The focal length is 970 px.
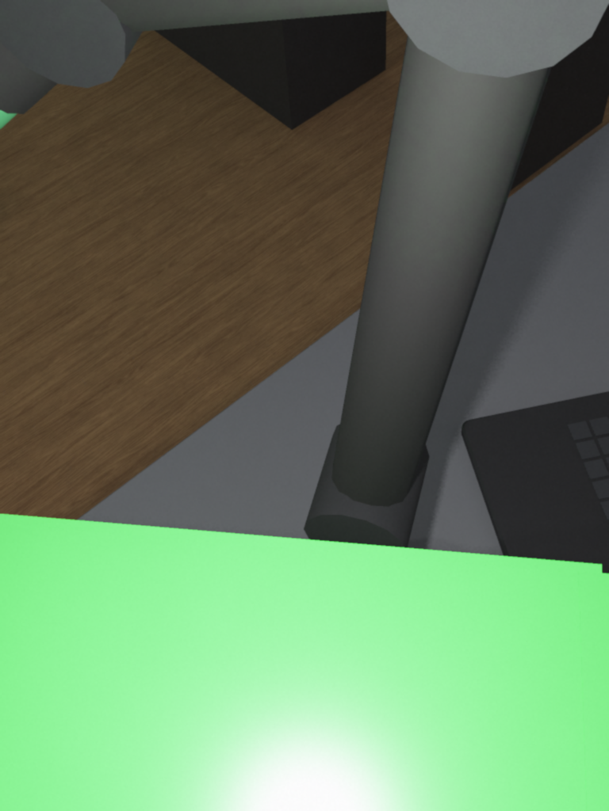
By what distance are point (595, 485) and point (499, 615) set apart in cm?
49.2

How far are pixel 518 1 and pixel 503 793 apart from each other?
0.232m

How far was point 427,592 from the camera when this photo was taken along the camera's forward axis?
330 mm

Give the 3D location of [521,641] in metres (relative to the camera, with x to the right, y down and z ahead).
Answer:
(0.071, 0.078, 0.319)

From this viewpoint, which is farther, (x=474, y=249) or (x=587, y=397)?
(x=587, y=397)

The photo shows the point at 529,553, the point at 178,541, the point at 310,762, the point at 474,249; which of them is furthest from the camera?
the point at 529,553

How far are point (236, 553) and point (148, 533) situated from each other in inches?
1.31

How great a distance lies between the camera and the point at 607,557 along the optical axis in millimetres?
752

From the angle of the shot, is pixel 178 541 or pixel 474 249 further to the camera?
pixel 474 249

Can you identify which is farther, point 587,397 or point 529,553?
point 587,397

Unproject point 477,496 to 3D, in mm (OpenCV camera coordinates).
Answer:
(143, 76, 801)

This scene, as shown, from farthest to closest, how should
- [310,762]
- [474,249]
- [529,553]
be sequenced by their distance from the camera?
[529,553]
[474,249]
[310,762]

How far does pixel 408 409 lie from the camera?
481mm

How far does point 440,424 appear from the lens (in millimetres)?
841

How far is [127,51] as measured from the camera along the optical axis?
0.413 meters

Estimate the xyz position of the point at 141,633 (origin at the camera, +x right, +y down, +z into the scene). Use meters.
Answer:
(-0.055, 0.077, 0.328)

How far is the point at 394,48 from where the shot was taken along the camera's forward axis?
2466 millimetres

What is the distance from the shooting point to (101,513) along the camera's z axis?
2.670 feet

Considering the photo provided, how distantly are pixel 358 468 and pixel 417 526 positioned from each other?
0.865 feet

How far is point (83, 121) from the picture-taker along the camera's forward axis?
2384 mm

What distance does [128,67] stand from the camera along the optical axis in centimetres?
248.9

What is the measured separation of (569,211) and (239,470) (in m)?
0.432

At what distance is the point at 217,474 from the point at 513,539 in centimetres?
25.2
